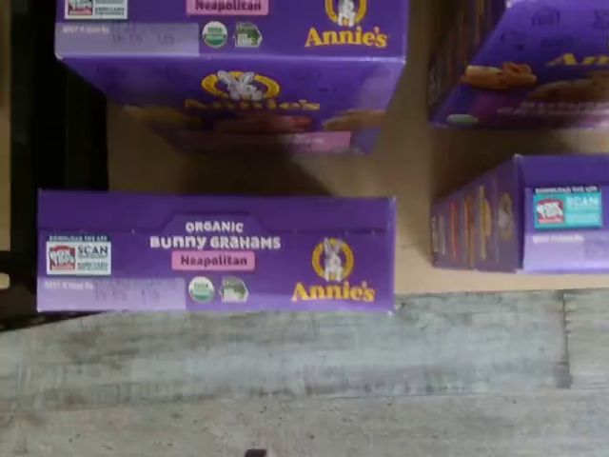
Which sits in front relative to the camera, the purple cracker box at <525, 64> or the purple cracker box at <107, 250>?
purple cracker box at <107, 250>

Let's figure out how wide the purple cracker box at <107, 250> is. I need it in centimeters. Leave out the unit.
4.3

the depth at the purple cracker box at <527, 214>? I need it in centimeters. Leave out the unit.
21.5

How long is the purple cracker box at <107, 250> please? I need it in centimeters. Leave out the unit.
13.6

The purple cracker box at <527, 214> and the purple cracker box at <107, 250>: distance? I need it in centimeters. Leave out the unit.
15.9

